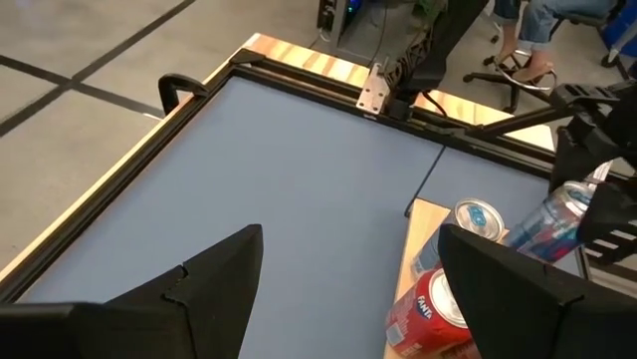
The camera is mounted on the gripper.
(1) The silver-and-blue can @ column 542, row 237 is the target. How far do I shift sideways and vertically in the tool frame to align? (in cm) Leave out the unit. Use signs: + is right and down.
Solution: [+21, +11]
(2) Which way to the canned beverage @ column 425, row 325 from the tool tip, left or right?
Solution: right
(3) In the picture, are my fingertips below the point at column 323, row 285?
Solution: no
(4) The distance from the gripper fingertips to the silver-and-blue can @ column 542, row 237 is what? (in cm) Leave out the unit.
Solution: 30
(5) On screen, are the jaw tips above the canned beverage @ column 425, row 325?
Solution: yes
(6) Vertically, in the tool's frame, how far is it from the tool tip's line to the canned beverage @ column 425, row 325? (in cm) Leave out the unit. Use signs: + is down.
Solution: +17
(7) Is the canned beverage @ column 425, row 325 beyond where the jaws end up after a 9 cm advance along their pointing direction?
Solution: yes
